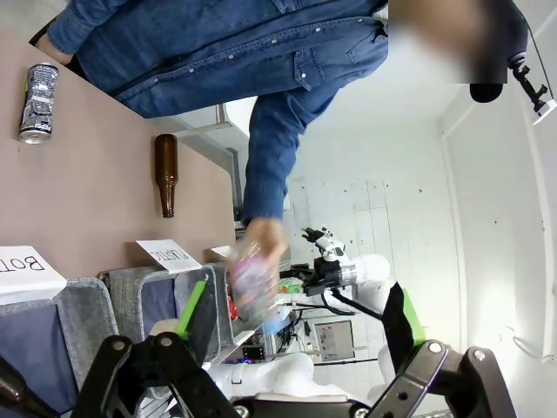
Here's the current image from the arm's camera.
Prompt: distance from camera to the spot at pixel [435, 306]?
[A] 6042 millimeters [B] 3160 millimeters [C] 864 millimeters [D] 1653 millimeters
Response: [B]

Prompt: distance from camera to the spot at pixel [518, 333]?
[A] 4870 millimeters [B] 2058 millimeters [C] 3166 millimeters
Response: [B]

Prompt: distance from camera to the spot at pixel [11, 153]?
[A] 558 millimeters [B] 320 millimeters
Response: [B]

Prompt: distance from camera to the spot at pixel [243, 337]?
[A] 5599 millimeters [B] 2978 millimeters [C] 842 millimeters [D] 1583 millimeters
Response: [C]

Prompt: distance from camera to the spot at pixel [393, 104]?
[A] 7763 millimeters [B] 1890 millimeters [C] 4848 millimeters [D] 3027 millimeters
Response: [D]

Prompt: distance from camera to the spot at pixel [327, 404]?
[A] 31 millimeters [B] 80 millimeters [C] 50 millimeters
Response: [B]

